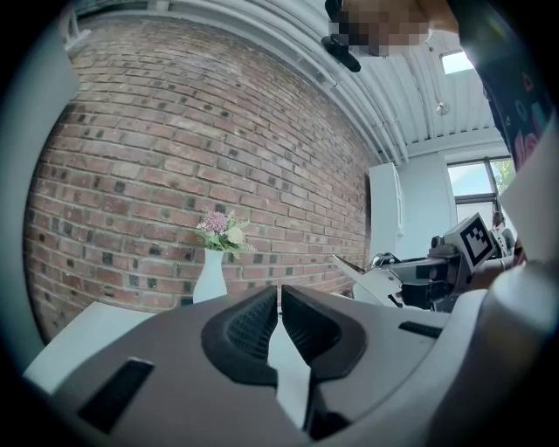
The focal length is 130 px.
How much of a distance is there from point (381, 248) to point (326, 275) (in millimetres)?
693

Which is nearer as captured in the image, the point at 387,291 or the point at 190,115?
the point at 387,291

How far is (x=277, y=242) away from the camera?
24.35 inches

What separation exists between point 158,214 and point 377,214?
1594mm

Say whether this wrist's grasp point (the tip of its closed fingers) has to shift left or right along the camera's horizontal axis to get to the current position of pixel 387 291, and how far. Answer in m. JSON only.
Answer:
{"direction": "right", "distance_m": 0.169}

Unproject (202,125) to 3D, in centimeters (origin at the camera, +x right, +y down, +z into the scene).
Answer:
(-31.5, -40.2, 42.8)

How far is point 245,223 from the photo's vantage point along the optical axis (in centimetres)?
44.5

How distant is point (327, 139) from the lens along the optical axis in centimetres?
91.6

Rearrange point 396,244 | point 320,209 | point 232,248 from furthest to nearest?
point 396,244 > point 320,209 > point 232,248

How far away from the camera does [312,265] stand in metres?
0.754

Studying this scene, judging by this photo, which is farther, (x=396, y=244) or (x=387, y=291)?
(x=396, y=244)

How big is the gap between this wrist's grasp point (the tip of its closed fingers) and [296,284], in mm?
642

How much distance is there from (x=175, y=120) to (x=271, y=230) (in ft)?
2.054

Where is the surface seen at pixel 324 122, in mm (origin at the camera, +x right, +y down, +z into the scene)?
(384, -842, 923)

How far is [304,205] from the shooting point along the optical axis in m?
0.730

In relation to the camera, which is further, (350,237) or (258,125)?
(350,237)

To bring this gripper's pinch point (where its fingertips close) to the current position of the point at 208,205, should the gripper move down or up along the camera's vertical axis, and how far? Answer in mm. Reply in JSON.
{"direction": "up", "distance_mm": 116}

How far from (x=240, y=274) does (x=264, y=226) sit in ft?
0.748

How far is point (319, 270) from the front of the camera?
2.598 feet

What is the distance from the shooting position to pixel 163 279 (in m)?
0.350

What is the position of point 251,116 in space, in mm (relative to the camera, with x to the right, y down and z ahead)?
(-138, -535, 553)

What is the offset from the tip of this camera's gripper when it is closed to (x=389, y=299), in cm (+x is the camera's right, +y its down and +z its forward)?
(17.8, 7.7, 5.5)

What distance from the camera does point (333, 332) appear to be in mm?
51

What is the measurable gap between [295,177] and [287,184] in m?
0.077

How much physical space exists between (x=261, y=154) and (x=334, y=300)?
2.108 ft

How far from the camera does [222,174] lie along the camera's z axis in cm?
48.1

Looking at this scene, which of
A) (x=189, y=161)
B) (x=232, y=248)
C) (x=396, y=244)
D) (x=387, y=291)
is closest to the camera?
(x=387, y=291)
